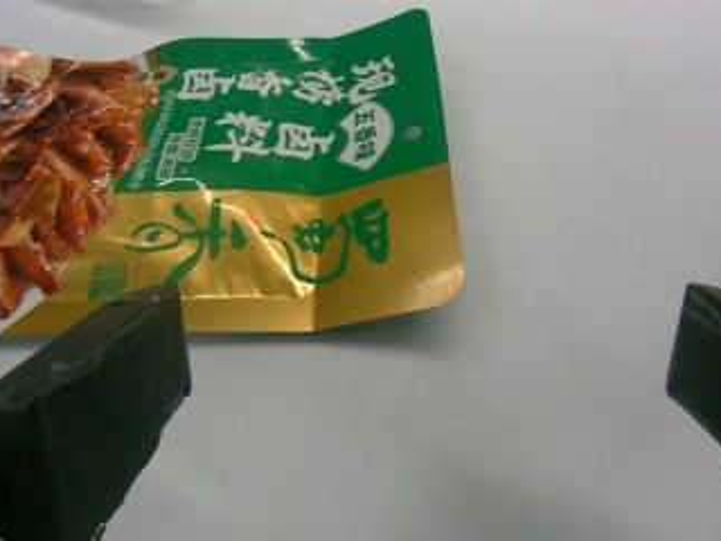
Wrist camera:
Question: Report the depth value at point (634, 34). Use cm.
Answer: 27.1 cm

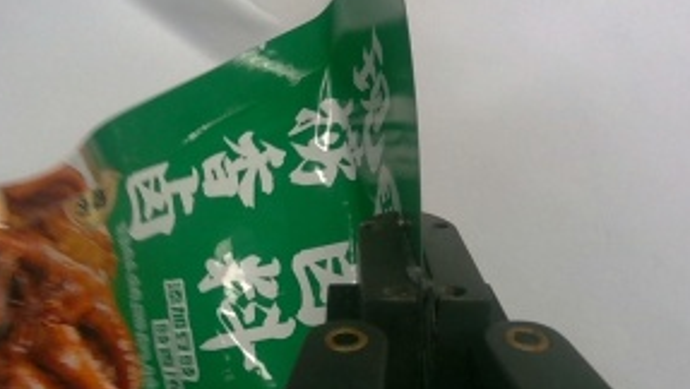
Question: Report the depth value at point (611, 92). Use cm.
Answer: 21.0 cm

